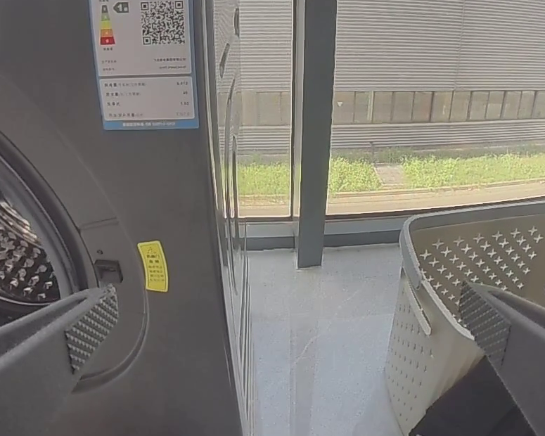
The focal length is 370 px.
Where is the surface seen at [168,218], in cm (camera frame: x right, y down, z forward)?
(-7.9, 0.2, 27.9)

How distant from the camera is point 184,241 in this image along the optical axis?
0.956 feet

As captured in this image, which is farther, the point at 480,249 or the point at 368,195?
the point at 368,195

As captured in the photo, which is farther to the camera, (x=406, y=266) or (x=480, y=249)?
(x=480, y=249)

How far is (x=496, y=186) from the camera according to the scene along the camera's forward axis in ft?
3.55

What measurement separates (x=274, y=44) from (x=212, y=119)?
627 mm

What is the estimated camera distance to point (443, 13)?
0.75 meters

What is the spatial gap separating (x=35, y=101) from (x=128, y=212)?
10.7 cm

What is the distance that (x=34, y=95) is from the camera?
21.9 cm

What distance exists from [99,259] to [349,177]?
811 millimetres

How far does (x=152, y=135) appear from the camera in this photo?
239 mm

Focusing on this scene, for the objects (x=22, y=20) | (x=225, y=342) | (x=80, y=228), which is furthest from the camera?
(x=225, y=342)

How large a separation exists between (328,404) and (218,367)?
1.303 feet

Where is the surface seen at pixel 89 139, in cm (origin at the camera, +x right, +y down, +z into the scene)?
(-13.0, -5.0, 23.9)

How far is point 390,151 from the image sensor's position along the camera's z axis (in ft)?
3.21

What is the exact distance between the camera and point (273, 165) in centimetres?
96.6

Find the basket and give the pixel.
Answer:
[464, 287]

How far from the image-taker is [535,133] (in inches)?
38.17
